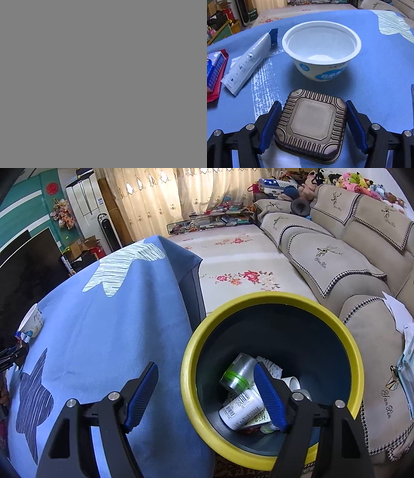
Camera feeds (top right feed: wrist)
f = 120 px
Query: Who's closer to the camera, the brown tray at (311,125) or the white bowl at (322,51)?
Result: the brown tray
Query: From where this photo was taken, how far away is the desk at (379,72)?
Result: around 0.164 meters
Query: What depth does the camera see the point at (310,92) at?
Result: around 0.115 meters
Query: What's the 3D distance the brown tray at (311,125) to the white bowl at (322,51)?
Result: around 0.118 meters
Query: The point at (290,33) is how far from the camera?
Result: around 0.142 meters
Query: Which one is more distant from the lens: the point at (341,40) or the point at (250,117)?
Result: the point at (341,40)
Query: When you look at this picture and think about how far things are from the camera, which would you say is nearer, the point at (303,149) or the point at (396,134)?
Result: the point at (396,134)
